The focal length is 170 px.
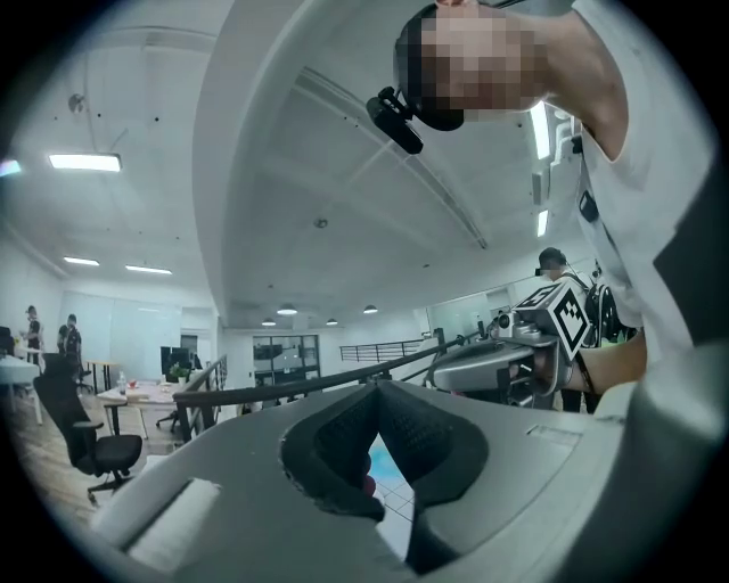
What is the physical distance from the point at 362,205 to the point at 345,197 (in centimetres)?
34.6

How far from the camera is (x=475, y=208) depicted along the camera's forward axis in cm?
296.2

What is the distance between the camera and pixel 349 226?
321.5cm

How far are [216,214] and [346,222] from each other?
2.407 m

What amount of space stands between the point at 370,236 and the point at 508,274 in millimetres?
3964

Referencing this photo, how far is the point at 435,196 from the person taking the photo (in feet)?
8.349

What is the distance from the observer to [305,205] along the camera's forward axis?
259.7 centimetres

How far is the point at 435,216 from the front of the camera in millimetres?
3224

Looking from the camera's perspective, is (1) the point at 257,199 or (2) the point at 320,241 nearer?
(1) the point at 257,199

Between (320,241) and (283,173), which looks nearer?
(283,173)

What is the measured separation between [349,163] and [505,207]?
3.347 metres

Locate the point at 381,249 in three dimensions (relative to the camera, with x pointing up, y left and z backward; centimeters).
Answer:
(106.0, -32.5, -413.0)

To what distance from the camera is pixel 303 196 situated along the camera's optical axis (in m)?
2.421

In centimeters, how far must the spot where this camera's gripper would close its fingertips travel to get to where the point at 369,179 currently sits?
277.6

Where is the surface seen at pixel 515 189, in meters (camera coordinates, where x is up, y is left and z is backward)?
(2.007, -2.850, -2.418)

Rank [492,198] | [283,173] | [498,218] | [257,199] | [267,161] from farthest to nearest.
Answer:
[498,218] > [492,198] > [257,199] > [283,173] > [267,161]

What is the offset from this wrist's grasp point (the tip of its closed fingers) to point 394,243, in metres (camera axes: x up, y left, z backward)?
(1.239, -0.628, -3.842)

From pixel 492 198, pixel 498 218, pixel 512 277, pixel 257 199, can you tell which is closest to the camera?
pixel 257 199

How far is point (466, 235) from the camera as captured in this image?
394.4 cm

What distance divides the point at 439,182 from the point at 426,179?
0.631ft

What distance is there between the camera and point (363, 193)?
8.247 ft

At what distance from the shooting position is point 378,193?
8.354ft

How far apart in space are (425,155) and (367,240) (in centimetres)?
214.0

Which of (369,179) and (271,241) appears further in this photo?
(271,241)

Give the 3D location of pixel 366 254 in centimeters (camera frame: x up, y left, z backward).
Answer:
(96.6, 3.7, -422.3)

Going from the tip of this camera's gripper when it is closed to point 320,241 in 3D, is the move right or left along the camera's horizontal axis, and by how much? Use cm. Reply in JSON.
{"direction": "left", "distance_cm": 100.6}
